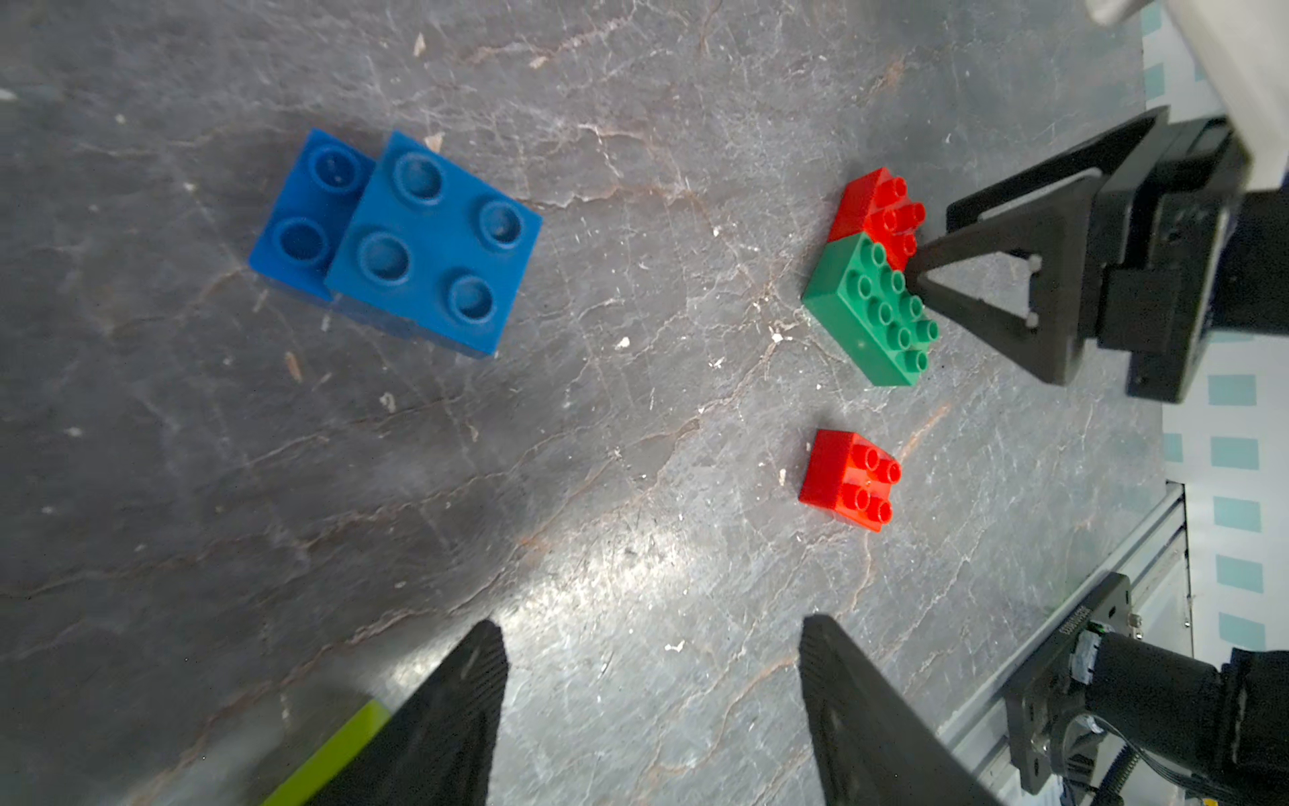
**Can you estimate how wide the loose red brick actually is?**
3.7 centimetres

